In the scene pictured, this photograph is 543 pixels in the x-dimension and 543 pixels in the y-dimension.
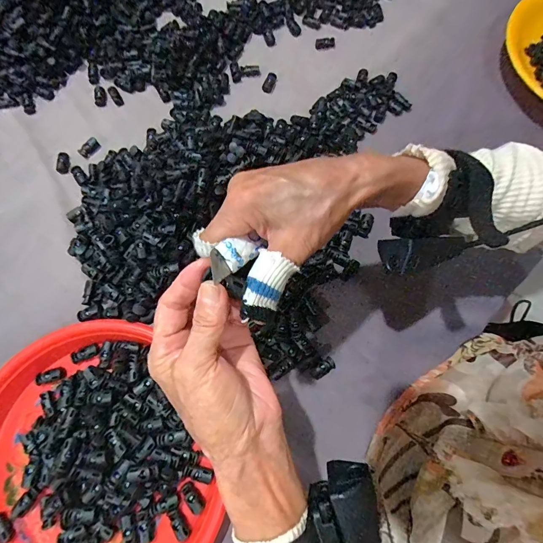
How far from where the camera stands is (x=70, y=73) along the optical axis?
0.474 metres

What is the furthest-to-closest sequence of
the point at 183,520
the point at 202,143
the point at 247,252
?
the point at 202,143, the point at 183,520, the point at 247,252

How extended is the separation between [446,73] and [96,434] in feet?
2.012

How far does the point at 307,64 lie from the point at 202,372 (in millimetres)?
474

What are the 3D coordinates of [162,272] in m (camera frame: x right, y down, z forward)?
(-0.115, 0.001, 0.350)

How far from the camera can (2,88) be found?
0.455 metres

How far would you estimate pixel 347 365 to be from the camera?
358mm

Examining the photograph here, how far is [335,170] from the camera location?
206mm

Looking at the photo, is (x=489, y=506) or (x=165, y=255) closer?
(x=489, y=506)

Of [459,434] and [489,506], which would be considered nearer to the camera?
[489,506]

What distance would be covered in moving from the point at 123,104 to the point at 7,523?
49.2 cm

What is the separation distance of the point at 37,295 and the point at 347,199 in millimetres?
384

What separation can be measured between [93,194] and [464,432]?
45.6 cm

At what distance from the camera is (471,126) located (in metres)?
0.468

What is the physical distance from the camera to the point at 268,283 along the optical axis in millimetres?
203

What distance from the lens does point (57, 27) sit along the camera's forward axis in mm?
458

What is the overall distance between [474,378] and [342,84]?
1.294 feet

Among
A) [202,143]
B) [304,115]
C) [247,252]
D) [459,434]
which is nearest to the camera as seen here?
[247,252]

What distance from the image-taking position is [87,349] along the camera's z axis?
36.0 centimetres

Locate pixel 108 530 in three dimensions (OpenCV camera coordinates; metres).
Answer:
(-0.150, 0.238, 0.306)

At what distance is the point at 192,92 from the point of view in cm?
45.0

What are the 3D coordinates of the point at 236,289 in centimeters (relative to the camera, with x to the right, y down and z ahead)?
(-2.1, 1.1, 20.4)

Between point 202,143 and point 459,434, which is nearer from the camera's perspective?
point 459,434
